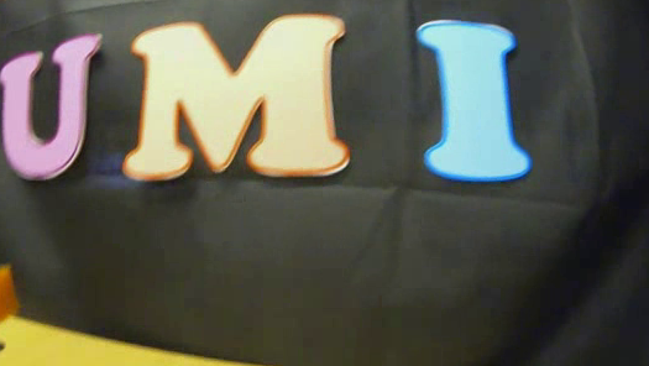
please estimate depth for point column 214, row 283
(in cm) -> 58.6 cm
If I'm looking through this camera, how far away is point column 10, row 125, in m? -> 0.617 m
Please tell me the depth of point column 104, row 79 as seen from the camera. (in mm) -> 604 mm
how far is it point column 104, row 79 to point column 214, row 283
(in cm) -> 43.5 cm
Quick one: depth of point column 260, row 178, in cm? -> 58.3 cm
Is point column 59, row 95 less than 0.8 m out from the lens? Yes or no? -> yes
